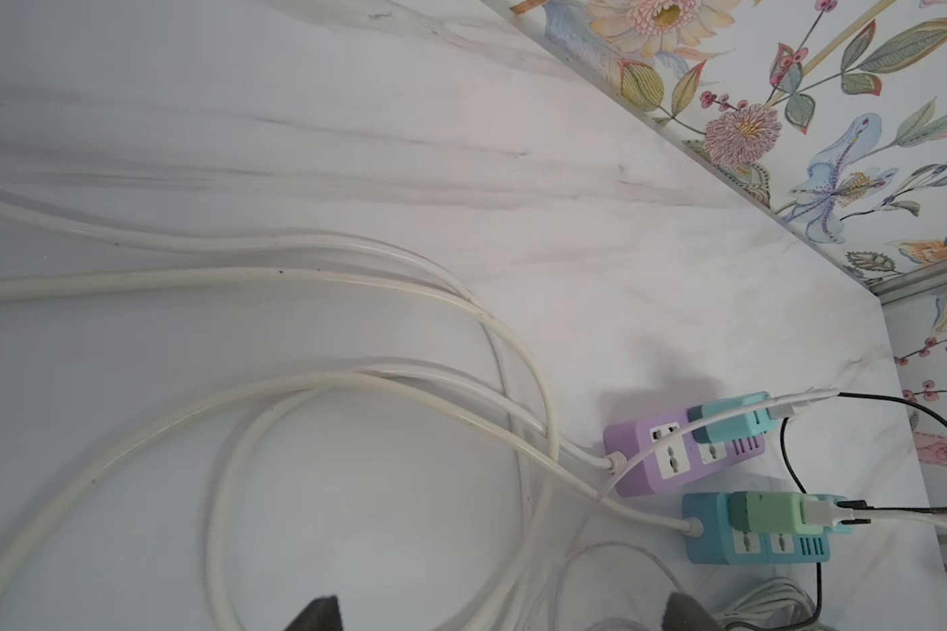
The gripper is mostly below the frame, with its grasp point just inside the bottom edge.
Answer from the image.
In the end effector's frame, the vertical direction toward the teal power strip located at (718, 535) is down.
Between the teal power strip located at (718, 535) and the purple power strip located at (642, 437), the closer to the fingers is the purple power strip.
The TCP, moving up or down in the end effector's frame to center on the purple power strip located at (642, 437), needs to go 8.9 cm down.
